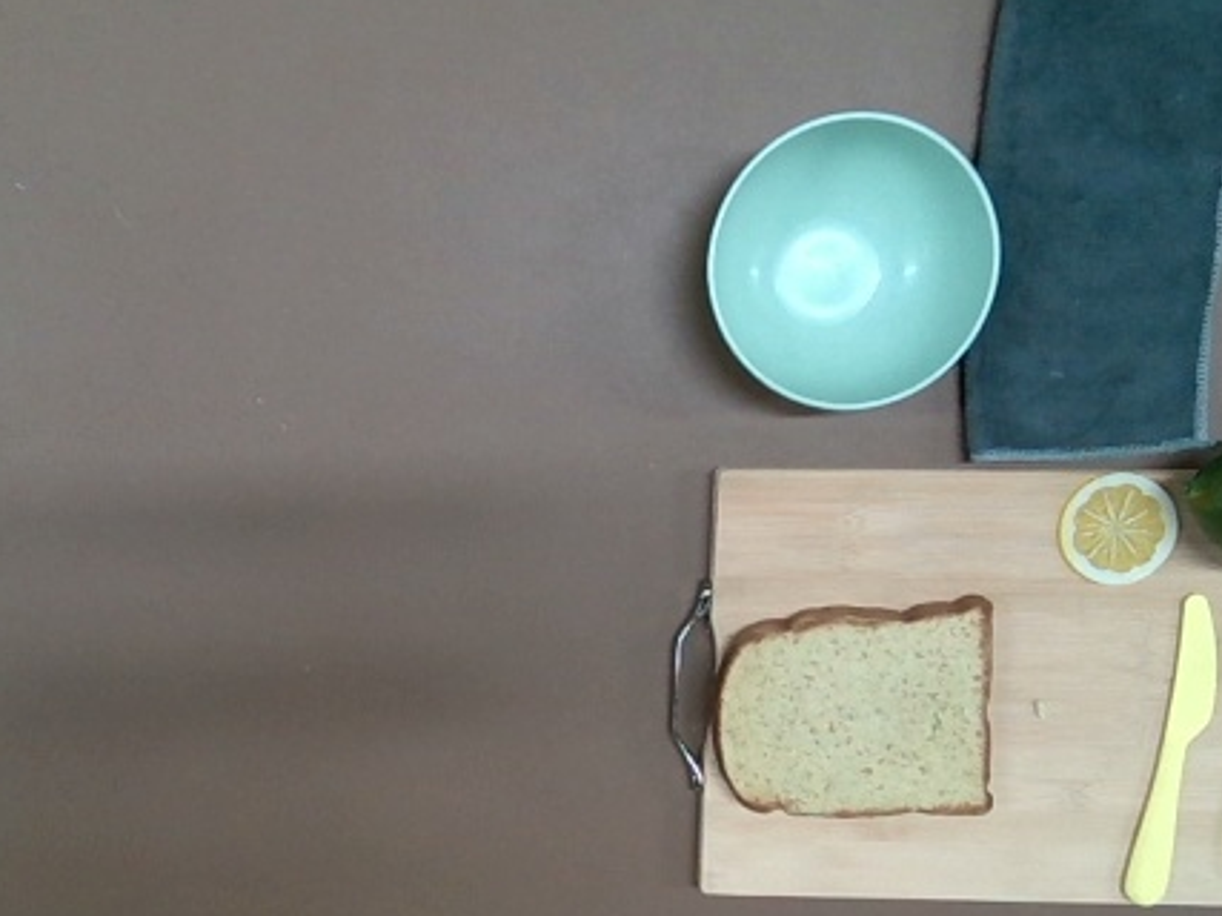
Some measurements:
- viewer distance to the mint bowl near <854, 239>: 54.3 cm
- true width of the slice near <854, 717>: 14.0 cm
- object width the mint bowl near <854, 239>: 13.3 cm
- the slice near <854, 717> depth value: 57.5 cm
